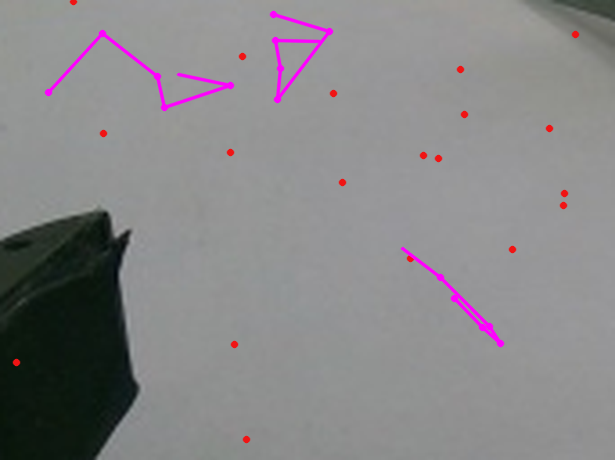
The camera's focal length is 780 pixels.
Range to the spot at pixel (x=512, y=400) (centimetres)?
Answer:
around 18.1 cm
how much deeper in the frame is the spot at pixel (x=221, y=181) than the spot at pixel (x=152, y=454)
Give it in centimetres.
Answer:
around 8.8 cm
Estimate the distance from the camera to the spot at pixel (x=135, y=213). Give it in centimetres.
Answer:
around 24.5 cm
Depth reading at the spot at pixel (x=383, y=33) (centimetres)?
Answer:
around 36.2 cm
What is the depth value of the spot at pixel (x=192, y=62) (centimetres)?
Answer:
around 33.5 cm
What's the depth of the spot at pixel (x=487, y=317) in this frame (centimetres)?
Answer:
around 20.4 cm
